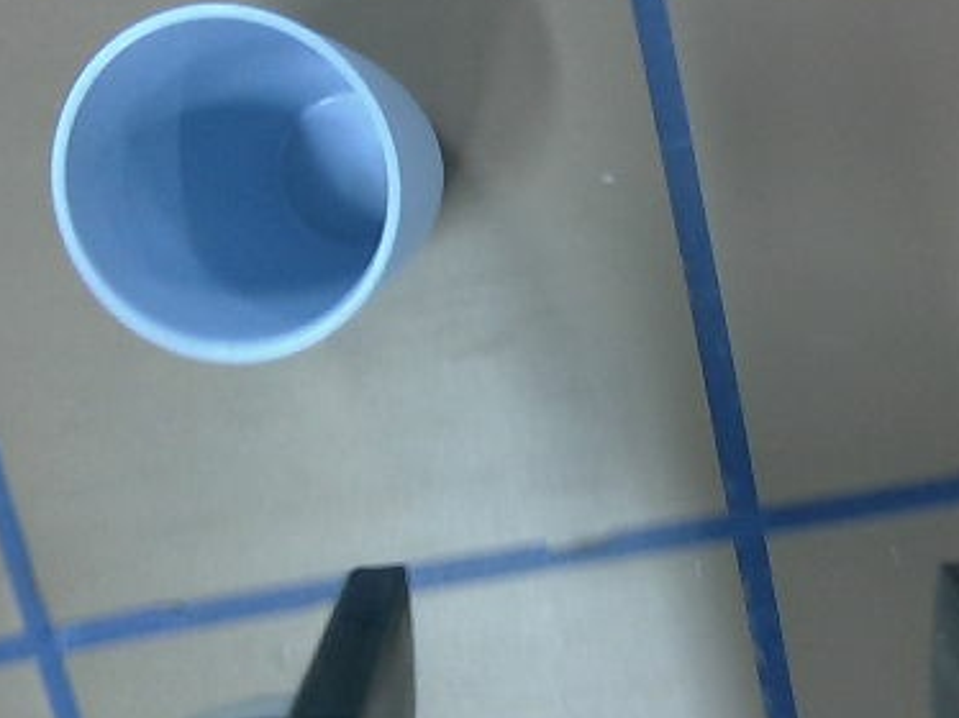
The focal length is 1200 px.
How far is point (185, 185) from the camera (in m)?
0.32
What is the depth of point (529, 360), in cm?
37.1
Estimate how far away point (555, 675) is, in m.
0.39
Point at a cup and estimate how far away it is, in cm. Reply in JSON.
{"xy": [244, 170], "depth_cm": 34.7}
